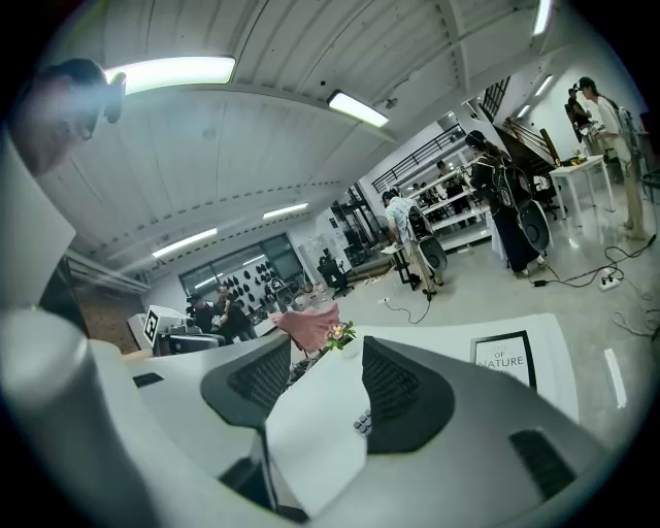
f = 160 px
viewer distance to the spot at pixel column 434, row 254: 178cm
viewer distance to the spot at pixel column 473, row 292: 147cm
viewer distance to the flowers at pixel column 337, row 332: 54cm
